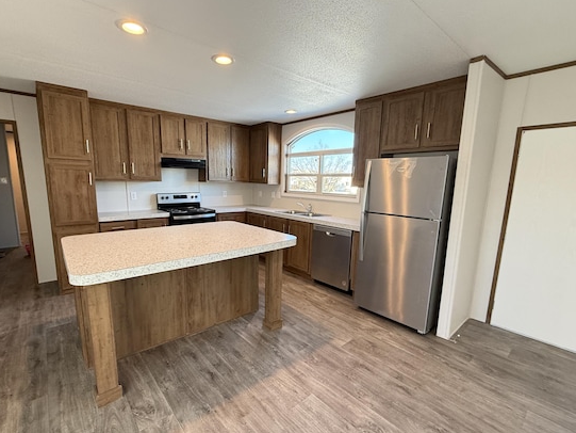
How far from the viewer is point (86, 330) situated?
1.89 meters

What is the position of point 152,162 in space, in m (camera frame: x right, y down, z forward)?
(-2.07, -0.81, 3.98)

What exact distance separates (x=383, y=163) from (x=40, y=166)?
164 inches

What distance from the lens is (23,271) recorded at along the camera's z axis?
3.82 metres

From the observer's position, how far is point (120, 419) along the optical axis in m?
1.54

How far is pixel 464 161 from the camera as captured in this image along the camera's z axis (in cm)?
245

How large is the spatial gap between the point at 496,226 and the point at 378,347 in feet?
5.72

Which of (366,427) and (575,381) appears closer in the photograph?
(366,427)

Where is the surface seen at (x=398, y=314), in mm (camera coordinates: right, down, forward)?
(1106, 995, 2802)

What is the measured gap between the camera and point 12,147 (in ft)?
18.5

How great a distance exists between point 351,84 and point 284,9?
1.47 metres

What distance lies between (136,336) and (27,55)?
252 cm

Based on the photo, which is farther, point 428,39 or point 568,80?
point 568,80

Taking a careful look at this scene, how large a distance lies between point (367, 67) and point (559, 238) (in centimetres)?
230

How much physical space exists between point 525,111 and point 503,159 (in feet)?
1.45

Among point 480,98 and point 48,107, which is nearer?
point 480,98

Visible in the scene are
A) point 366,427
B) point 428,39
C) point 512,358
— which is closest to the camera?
point 366,427

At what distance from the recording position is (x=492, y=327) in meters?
2.91

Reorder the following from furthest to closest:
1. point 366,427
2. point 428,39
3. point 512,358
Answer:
point 512,358 > point 428,39 > point 366,427

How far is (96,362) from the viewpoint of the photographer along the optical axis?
5.24ft

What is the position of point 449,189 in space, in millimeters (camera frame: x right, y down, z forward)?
(1449, -239, 2570)

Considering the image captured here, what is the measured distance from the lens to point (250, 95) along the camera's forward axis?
10.7 feet

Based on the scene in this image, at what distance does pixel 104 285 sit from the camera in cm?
156
